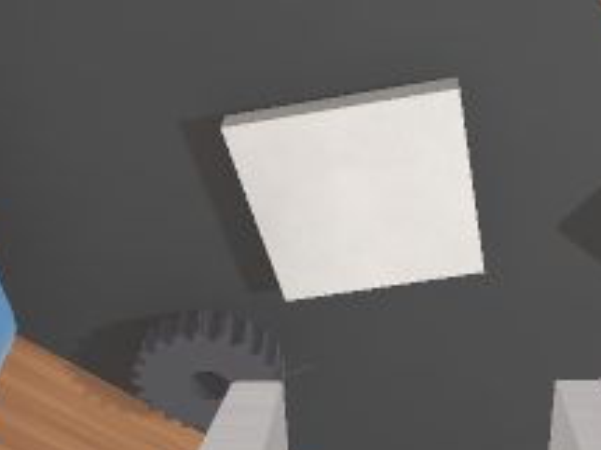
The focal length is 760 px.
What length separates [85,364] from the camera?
0.280 metres

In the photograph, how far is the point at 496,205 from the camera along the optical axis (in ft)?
0.734

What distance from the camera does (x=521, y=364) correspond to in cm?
26.5

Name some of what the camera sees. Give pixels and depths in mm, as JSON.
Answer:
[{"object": "tile", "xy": [361, 188], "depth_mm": 216}, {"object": "gear", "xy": [202, 350], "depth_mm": 254}]

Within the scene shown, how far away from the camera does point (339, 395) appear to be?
0.923ft

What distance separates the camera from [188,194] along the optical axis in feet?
0.758
